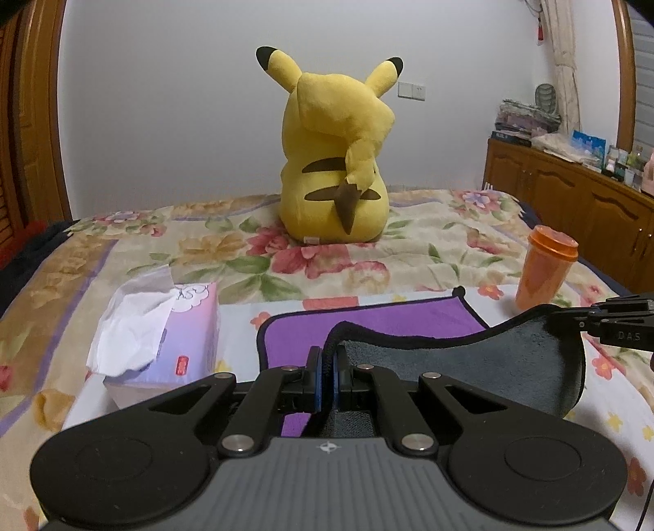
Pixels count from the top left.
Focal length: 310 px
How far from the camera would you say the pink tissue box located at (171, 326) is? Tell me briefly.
Maybe 0.254 metres.

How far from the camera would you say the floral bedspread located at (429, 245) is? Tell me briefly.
Maybe 0.631 metres.

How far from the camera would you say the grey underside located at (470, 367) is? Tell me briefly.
Maybe 0.198 metres.

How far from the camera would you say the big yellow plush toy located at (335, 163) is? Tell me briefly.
Maybe 0.553 metres.

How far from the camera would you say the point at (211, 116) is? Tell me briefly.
Maybe 1.247 metres.

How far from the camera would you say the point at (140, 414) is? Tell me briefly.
Maybe 0.062 metres.

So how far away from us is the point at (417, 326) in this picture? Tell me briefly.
0.370 metres, roughly.

